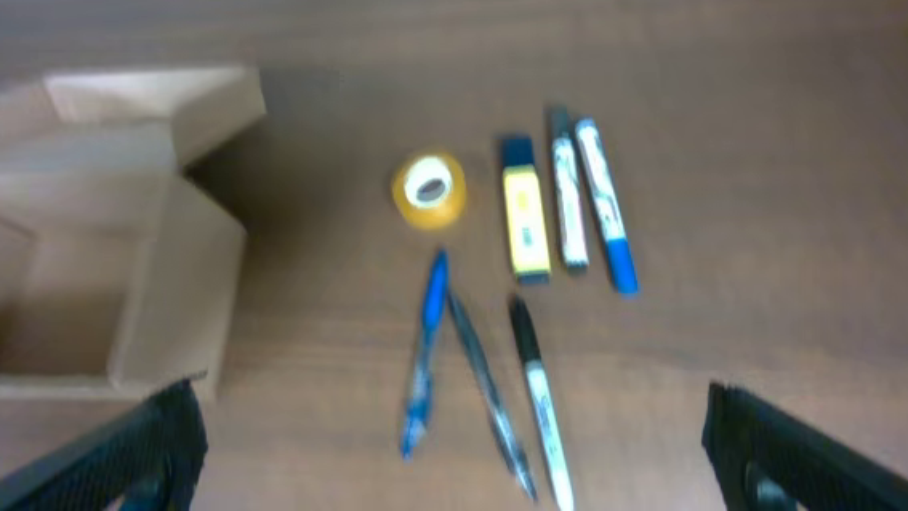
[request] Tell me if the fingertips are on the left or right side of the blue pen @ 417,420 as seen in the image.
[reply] Right.
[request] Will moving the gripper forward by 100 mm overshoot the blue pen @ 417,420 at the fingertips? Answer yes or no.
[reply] No.
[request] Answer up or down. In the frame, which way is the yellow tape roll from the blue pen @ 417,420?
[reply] Up.
